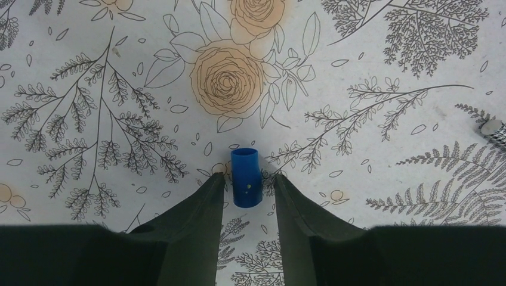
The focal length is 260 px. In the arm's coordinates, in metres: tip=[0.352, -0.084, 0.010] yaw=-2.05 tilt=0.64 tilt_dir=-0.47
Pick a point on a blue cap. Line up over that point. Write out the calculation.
Blue cap: at (246, 175)
Where the gripper would land: (250, 177)
Error right in the image ≈ -0.001 m
Error up in the image ≈ 0.004 m
Image right, in the arm's axes = (cos(yaw), sin(yaw)) = (cos(-2.05), sin(-2.05)) = (-0.461, -0.887)
Image up, in the arm's axes = (-sin(yaw), cos(yaw)) = (0.887, -0.461)
Move = error right × image right + error up × image up = -0.001 × (-0.461, -0.887) + 0.004 × (0.887, -0.461) = (0.004, -0.001) m
Target = tip + move = (0.352, -0.084) + (0.004, -0.001) = (0.356, -0.085) m
Distance to move = √(0.004² + (-0.001)²) = 0.004 m
Lined up to begin with (within 0.02 m)? 0.004 < 0.02, so yes
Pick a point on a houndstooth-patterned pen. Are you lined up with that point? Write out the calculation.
Houndstooth-patterned pen: at (494, 127)
Where the gripper would land: (250, 177)
Error right in the image ≈ 0.133 m
Error up in the image ≈ 0.031 m
Image right, in the arm's axes = (cos(yaw), sin(yaw)) = (cos(-2.05), sin(-2.05)) = (-0.461, -0.887)
Image up, in the arm's axes = (-sin(yaw), cos(yaw)) = (0.887, -0.461)
Move = error right × image right + error up × image up = 0.133 × (-0.461, -0.887) + 0.031 × (0.887, -0.461) = (-0.034, -0.132) m
Target = tip + move = (0.352, -0.084) + (-0.034, -0.132) = (0.318, -0.216) m
Distance to move = √((-0.034)² + (-0.132)²) = 0.136 m
Lined up (within 0.02 m)? 0.136 ≥ 0.02, so no
